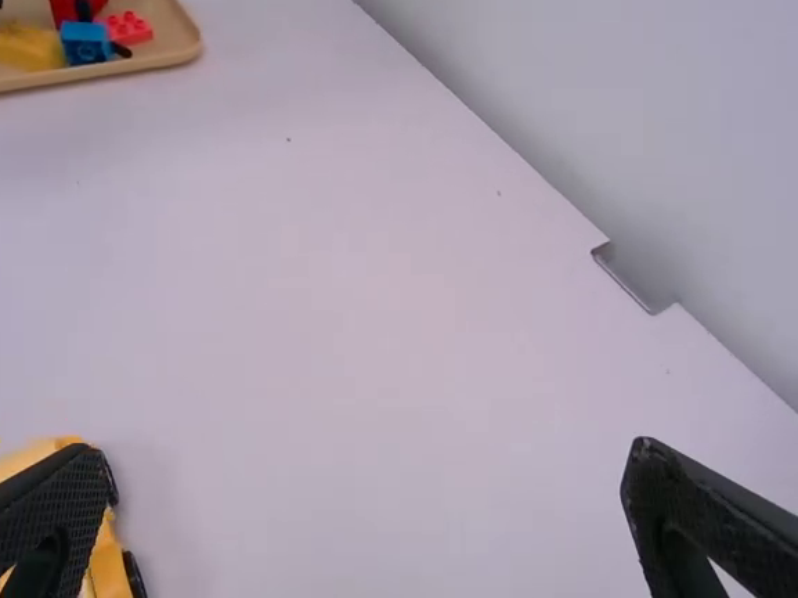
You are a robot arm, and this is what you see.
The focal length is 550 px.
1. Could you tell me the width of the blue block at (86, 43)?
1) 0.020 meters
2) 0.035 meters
2
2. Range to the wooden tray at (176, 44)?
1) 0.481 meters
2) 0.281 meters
1
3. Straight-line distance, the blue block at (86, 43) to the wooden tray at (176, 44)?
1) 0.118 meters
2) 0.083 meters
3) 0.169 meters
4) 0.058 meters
2
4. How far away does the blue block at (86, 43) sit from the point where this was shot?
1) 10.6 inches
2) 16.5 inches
2
